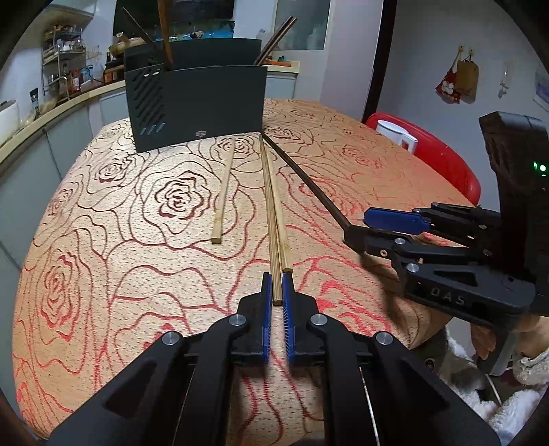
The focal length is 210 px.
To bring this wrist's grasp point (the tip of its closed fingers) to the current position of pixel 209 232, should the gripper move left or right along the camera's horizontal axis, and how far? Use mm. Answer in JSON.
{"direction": "left", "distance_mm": 50}

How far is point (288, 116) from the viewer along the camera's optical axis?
0.419 m

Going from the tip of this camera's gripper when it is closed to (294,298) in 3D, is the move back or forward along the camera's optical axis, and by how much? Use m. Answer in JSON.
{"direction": "back", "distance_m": 0.036}

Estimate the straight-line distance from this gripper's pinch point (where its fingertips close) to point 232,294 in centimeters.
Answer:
2.7

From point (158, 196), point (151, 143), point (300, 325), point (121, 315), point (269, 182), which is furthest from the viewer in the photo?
point (151, 143)

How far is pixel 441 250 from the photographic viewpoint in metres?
0.093

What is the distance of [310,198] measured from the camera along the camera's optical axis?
0.202m

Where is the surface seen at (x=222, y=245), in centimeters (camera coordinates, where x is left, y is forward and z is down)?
(3.7, 15.1, 1.3)

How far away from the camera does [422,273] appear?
0.084 m

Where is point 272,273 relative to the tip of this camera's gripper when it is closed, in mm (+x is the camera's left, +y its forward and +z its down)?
(0, 6, -4)

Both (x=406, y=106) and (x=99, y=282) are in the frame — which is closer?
(x=99, y=282)

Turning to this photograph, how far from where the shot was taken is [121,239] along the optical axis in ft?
0.462

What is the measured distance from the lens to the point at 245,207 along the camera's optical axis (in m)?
0.182

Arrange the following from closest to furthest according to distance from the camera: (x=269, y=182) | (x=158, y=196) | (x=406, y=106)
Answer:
(x=158, y=196) → (x=269, y=182) → (x=406, y=106)

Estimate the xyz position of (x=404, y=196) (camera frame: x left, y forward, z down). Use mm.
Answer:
(-164, 229, -39)

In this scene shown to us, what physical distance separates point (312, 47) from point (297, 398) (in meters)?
1.274

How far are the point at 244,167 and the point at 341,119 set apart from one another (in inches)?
14.85

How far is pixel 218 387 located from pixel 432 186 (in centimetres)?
37.3

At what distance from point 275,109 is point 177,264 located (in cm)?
45.4

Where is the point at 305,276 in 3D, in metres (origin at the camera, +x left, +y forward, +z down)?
(-0.021, 0.138, 0.033)

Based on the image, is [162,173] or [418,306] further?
[162,173]

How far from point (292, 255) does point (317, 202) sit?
0.229 feet

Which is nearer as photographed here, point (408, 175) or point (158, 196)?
point (158, 196)

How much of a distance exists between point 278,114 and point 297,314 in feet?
1.470

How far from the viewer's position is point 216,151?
10.24 inches

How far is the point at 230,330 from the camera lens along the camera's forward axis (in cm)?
7.0

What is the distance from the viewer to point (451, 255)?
88 millimetres
